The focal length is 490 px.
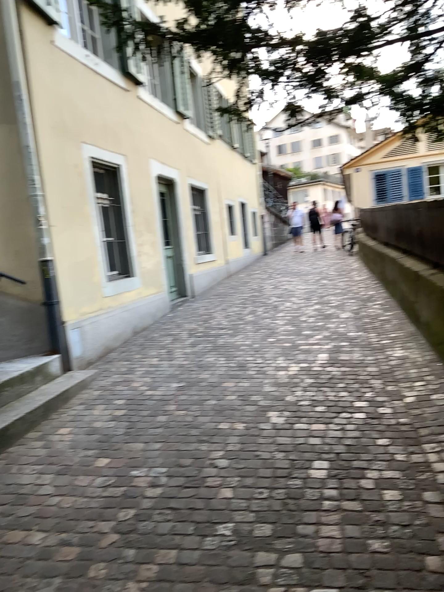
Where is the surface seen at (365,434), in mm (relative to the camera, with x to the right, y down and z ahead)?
(906, 893, 3143)

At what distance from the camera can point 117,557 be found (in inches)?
86.3

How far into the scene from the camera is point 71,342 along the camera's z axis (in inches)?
191

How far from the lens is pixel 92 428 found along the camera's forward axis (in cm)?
356

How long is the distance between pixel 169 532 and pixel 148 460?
74 centimetres

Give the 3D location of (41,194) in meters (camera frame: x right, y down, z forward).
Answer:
(-1.69, -0.93, 4.61)

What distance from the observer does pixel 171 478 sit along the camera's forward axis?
281 cm

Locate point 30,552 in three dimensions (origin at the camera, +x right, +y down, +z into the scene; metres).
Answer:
(-0.89, 1.19, 2.27)

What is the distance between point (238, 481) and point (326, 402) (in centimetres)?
120

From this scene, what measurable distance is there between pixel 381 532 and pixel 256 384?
6.72 ft

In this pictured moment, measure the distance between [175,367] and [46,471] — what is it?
1941 millimetres

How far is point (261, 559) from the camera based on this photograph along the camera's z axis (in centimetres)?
211

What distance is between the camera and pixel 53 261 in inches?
185

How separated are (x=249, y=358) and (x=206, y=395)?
3.33ft

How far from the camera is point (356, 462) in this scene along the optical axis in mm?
2830

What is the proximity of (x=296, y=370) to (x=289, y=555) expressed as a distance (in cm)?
241

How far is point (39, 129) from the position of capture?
4738 mm

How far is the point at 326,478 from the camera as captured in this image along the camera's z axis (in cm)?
269
